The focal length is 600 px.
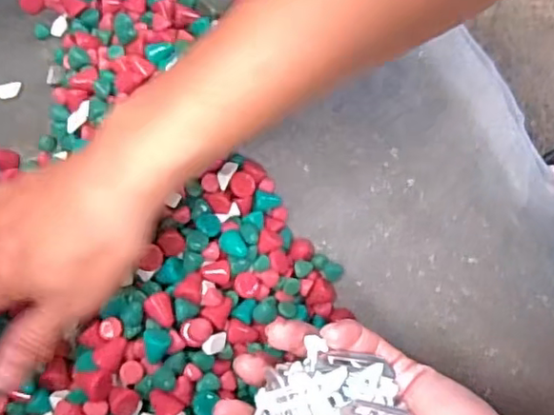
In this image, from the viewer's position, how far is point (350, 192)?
13.88 inches

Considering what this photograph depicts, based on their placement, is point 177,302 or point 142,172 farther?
point 177,302

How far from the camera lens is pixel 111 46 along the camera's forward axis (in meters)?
0.37

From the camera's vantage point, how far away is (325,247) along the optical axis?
13.86 inches

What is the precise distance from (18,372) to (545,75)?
18.80 inches

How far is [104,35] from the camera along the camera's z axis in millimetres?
375

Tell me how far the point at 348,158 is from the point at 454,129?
0.216 ft

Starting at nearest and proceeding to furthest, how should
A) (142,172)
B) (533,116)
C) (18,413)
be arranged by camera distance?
(142,172) → (18,413) → (533,116)

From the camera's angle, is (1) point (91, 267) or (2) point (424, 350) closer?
(1) point (91, 267)

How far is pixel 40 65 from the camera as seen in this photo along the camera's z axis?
0.38 metres

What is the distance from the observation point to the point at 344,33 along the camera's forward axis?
0.25 meters

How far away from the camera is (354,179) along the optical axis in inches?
13.89

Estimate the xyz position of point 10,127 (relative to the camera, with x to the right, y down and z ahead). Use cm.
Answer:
(-16.2, -4.9, 37.1)

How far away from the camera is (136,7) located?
37.9cm

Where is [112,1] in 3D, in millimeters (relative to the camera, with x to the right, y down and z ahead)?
(-102, -128, 382)

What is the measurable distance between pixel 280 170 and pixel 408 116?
81 mm

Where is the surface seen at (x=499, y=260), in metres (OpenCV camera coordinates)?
(0.128, 0.030, 0.345)

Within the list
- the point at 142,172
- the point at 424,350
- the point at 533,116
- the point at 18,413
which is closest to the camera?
the point at 142,172

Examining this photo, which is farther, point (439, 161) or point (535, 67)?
point (535, 67)

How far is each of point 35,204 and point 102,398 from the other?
95mm

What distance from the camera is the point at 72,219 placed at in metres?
0.26

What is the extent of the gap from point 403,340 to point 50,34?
285 mm

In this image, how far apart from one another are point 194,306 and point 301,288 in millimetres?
63
